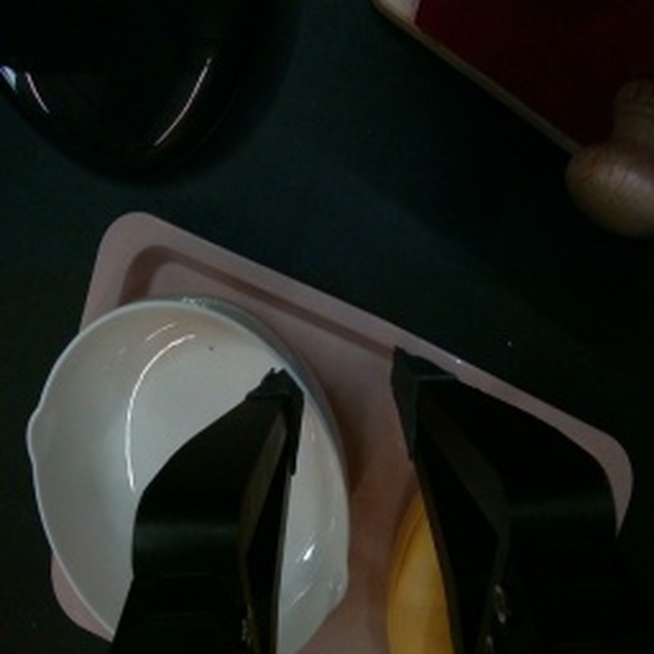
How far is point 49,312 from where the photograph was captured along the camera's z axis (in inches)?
7.37

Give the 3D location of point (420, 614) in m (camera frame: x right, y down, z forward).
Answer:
(0.036, 0.086, 0.159)

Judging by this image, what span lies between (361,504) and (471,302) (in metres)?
0.083

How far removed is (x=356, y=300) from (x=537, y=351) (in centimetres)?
7.7

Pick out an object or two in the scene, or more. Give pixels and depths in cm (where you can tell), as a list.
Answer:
- pink tray (361,376): 17.3 cm
- pan (190,384)

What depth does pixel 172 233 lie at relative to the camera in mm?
168

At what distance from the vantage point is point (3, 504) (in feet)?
0.674

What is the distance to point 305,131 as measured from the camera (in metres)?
0.163

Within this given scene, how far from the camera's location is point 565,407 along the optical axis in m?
0.168

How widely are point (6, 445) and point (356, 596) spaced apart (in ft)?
0.602

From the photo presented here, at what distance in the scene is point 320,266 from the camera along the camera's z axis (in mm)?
170

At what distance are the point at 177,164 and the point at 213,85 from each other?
0.031 meters

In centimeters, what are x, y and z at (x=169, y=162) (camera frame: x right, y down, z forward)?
(-6.7, -5.2, 16.9)

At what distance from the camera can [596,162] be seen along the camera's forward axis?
9.5 cm

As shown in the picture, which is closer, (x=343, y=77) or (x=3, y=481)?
(x=343, y=77)

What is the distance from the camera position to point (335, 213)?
16.7cm
